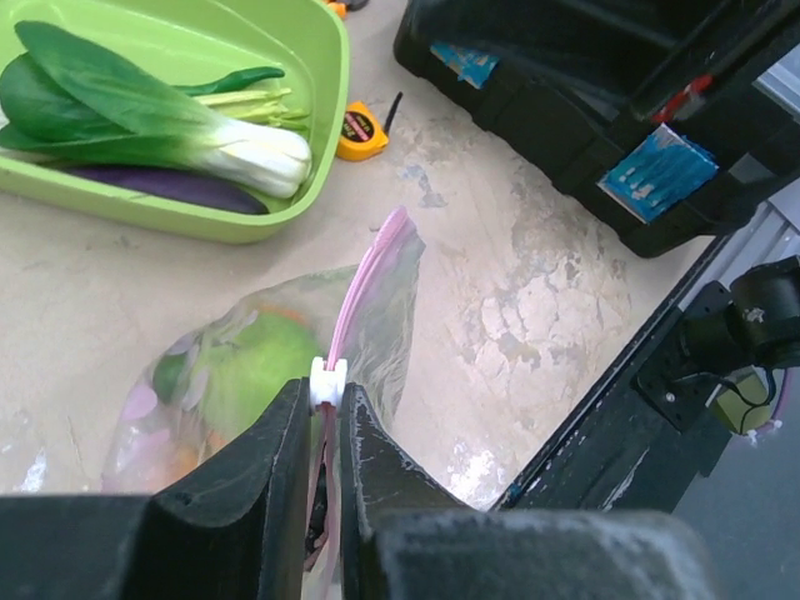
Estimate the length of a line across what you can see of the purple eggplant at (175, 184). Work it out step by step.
Actual size ≈ 13.8 cm
Endpoints: (88, 165), (261, 203)
Size in pixels = sqrt((261 - 88)^2 + (203 - 165)^2) = 177 px
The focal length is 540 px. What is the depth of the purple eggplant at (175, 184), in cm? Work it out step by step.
Distance from the camera = focal length * actual size / size in pixels = 540 * 13.8 / 177 = 42.1 cm
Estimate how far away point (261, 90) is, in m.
0.52
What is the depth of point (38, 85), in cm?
37.3
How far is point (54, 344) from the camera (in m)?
0.41
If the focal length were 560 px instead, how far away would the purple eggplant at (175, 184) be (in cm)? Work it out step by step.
Distance from the camera = focal length * actual size / size in pixels = 560 * 13.8 / 177 = 43.7 cm
